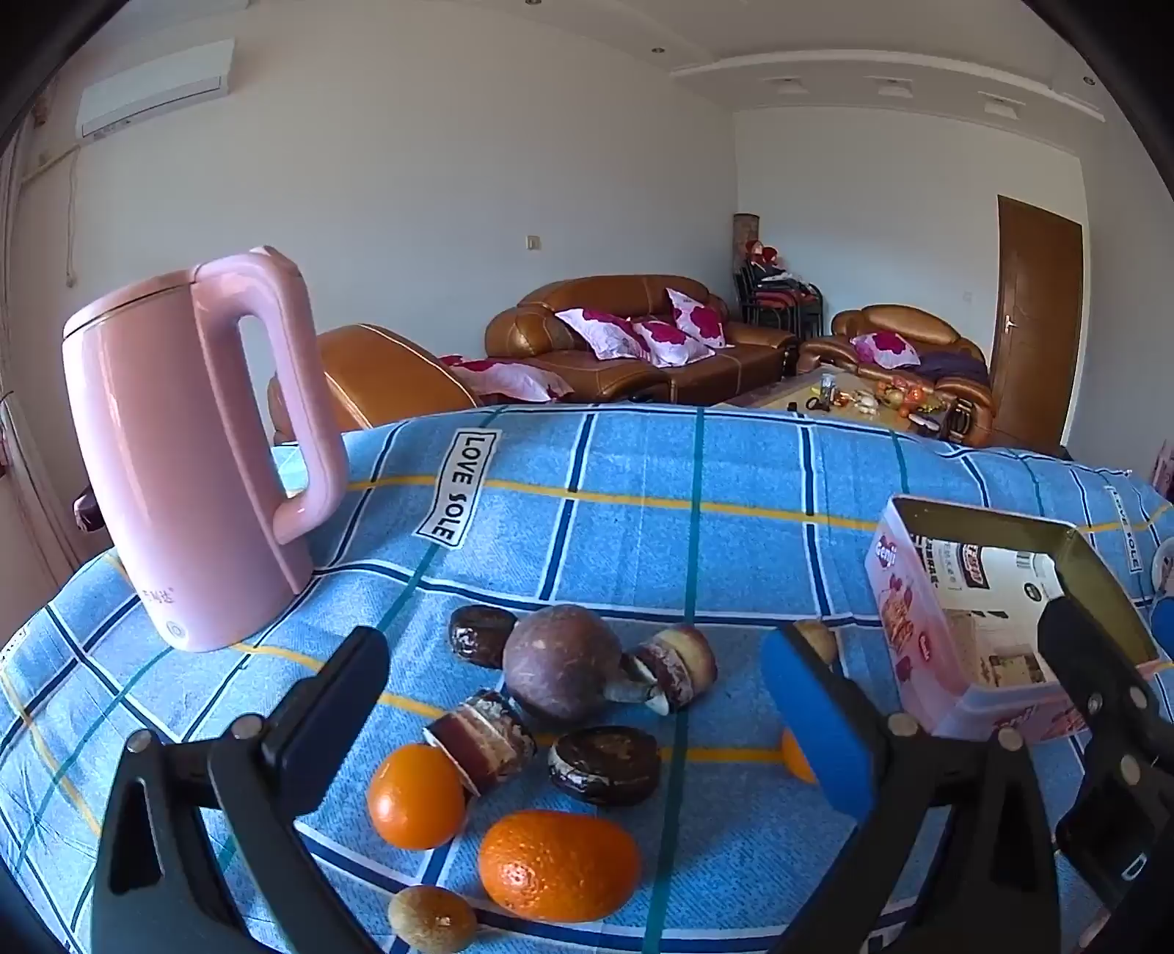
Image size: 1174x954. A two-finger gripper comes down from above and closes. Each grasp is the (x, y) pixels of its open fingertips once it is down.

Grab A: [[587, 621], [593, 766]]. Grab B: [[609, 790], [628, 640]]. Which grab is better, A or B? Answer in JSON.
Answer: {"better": "A", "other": "blocked"}

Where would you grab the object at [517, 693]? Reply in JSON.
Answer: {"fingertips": [[621, 626], [657, 751]]}

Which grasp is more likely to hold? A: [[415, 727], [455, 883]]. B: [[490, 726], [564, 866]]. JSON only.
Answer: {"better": "A", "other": "finger_hits_object"}

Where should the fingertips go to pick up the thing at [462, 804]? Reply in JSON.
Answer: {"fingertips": [[440, 699], [503, 874]]}

